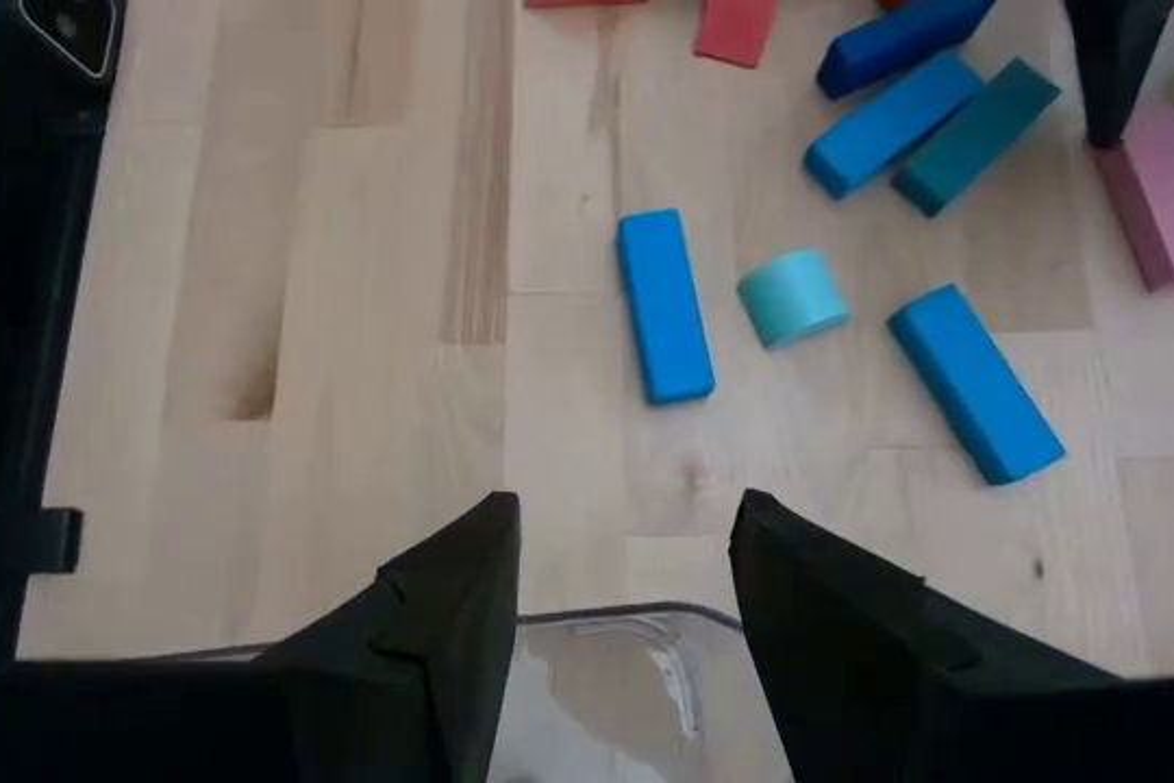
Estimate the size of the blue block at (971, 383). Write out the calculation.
Real size ≈ 7.4 cm
Edge pixels: (917, 300), (1031, 473)
Apparent size = √((1031 - 917)² + (473 - 300)²) = 207 px
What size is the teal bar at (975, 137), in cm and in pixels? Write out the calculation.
Real size ≈ 7.6 cm
Edge pixels: (910, 199), (1041, 75)
Apparent size = √((1041 - 910)² + (199 - 75)²) = 180 px
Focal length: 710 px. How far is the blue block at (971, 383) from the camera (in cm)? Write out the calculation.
Depth = focal length · real size / apparent size = 710 · 7.4 / 207 = 25.4 cm
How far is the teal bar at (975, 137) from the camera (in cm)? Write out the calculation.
Depth = focal length · real size / apparent size = 710 · 7.6 / 180 = 30.0 cm
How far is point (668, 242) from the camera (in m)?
0.279
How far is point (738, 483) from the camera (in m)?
0.271
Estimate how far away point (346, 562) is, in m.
0.271
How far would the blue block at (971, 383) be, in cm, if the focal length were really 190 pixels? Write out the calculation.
Depth = focal length · real size / apparent size = 190 · 7.4 / 207 = 6.8 cm
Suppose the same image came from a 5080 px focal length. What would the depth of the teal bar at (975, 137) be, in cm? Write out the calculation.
Depth = focal length · real size / apparent size = 5080 · 7.6 / 180 = 214.5 cm
